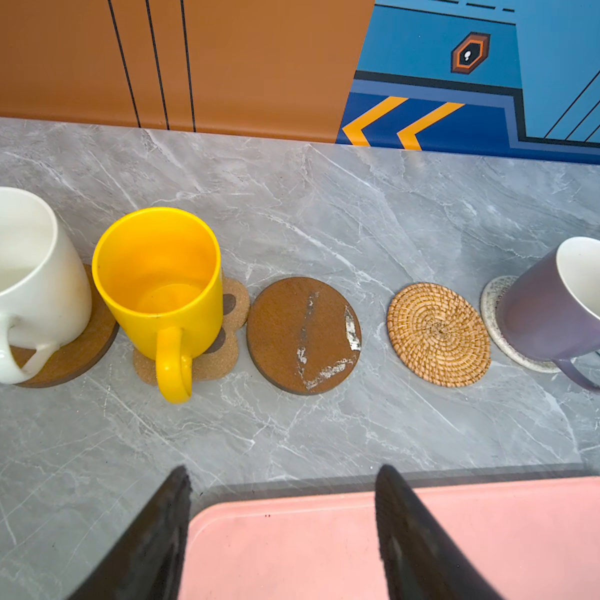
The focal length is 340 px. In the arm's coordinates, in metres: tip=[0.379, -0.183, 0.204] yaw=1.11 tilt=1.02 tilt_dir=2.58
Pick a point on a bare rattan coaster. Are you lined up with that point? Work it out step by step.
Bare rattan coaster: pixel (439, 334)
Spot straight below the gripper: (242, 505)
Error right in the image ~ 0.191 m
Error up in the image ~ 0.139 m
Image right, in the arm's axes = (cos(yaw), sin(yaw)) = (cos(1.11), sin(1.11)) = (0.445, 0.896)
Image up, in the arm's axes = (-sin(yaw), cos(yaw)) = (-0.896, 0.445)
Move = error right * image right + error up * image up = 0.191 * (0.445, 0.896) + 0.139 * (-0.896, 0.445) = (-0.040, 0.233) m
New position = tip + move = (0.379, -0.183) + (-0.040, 0.233) = (0.339, 0.050) m
Distance to move = sqrt((-0.040)**2 + 0.233**2) = 0.236 m
Lined up (within 0.02 m)? 0.236 >= 0.02, so no
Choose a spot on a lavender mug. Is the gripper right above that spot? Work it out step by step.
Lavender mug: pixel (569, 306)
Spot straight below the gripper: (242, 505)
Error right in the image ~ 0.255 m
Error up in the image ~ 0.128 m
Image right, in the arm's axes = (cos(yaw), sin(yaw)) = (cos(1.11), sin(1.11)) = (0.445, 0.896)
Image up, in the arm's axes = (-sin(yaw), cos(yaw)) = (-0.896, 0.445)
Move = error right * image right + error up * image up = 0.255 * (0.445, 0.896) + 0.128 * (-0.896, 0.445) = (-0.001, 0.285) m
New position = tip + move = (0.379, -0.183) + (-0.001, 0.285) = (0.378, 0.102) m
Distance to move = sqrt((-0.001)**2 + 0.285**2) = 0.285 m
Lined up (within 0.02 m)? 0.285 >= 0.02, so no
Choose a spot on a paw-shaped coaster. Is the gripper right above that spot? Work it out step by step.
Paw-shaped coaster: pixel (216, 364)
Spot straight below the gripper: (242, 505)
Error right in the image ~ -0.027 m
Error up in the image ~ 0.100 m
Image right, in the arm's axes = (cos(yaw), sin(yaw)) = (cos(1.11), sin(1.11)) = (0.445, 0.896)
Image up, in the arm's axes = (-sin(yaw), cos(yaw)) = (-0.896, 0.445)
Move = error right * image right + error up * image up = -0.027 * (0.445, 0.896) + 0.100 * (-0.896, 0.445) = (-0.102, 0.020) m
New position = tip + move = (0.379, -0.183) + (-0.102, 0.020) = (0.277, -0.163) m
Distance to move = sqrt((-0.102)**2 + 0.020**2) = 0.104 m
Lined up (within 0.02 m)? 0.104 >= 0.02, so no
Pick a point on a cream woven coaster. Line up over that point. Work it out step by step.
Cream woven coaster: pixel (488, 311)
Spot straight below the gripper: (242, 505)
Error right in the image ~ 0.255 m
Error up in the image ~ 0.166 m
Image right, in the arm's axes = (cos(yaw), sin(yaw)) = (cos(1.11), sin(1.11)) = (0.445, 0.896)
Image up, in the arm's axes = (-sin(yaw), cos(yaw)) = (-0.896, 0.445)
Move = error right * image right + error up * image up = 0.255 * (0.445, 0.896) + 0.166 * (-0.896, 0.445) = (-0.035, 0.302) m
New position = tip + move = (0.379, -0.183) + (-0.035, 0.302) = (0.344, 0.119) m
Distance to move = sqrt((-0.035)**2 + 0.302**2) = 0.304 m
Lined up before moving (within 0.02 m)? 0.304 >= 0.02, so no
